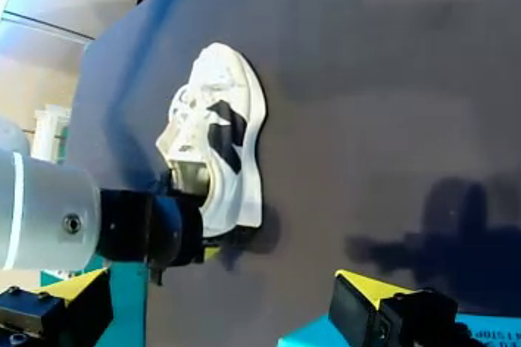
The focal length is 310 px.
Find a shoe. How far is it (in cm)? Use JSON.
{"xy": [217, 115], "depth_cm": 39.8}
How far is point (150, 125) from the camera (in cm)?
65.3
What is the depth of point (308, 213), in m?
0.366
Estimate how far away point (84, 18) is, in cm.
212.5
